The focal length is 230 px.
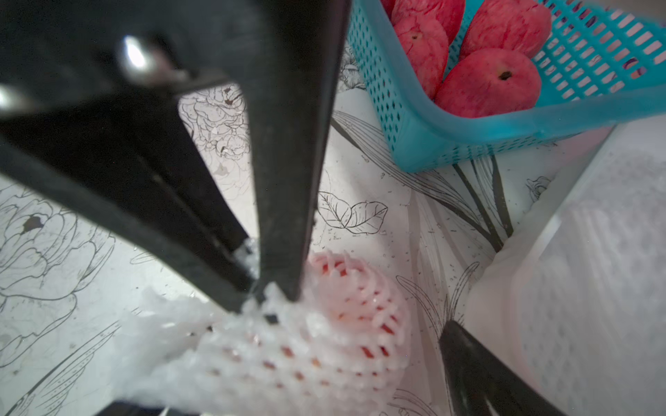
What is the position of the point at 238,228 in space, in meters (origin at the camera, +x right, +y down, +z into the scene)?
(-0.026, 0.007, 0.068)

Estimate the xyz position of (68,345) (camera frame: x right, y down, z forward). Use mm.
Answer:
(-182, 93, 164)

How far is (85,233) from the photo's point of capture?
19.1 centimetres

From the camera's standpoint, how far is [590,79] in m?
0.23

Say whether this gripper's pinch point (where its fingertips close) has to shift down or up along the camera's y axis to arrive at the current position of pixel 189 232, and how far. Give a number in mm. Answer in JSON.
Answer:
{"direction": "up", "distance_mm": 45}

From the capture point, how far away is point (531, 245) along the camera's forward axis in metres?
0.14

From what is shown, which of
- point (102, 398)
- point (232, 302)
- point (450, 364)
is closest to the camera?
point (232, 302)

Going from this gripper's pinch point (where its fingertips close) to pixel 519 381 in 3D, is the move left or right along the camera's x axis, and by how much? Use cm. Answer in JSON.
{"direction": "right", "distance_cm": 5.2}

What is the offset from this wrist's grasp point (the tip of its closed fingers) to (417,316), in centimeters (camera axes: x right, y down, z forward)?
(6.9, 3.0, 8.5)

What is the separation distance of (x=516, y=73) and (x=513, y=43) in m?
0.07

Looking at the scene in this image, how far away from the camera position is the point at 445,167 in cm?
22.9

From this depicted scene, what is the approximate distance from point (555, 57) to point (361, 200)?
0.26m

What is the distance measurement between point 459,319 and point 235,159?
9.02 inches

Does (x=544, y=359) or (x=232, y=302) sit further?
(x=544, y=359)

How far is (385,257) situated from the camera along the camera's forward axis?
0.20m

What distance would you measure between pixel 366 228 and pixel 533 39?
0.22 m

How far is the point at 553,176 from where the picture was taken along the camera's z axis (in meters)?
0.23

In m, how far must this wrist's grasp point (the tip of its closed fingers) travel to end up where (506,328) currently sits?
0.10

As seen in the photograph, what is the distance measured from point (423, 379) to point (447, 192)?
0.474 feet

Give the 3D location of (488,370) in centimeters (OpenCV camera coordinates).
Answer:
(4.8, 4.6, 6.9)

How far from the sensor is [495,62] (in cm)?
18.1

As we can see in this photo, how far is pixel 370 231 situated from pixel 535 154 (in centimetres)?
19.3

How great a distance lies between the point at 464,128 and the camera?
0.379 feet

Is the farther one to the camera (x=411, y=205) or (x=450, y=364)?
(x=411, y=205)

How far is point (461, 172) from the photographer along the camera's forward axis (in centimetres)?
22.7

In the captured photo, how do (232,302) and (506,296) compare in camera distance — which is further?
(506,296)

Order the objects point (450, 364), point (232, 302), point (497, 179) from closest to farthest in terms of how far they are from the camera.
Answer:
point (232, 302)
point (450, 364)
point (497, 179)
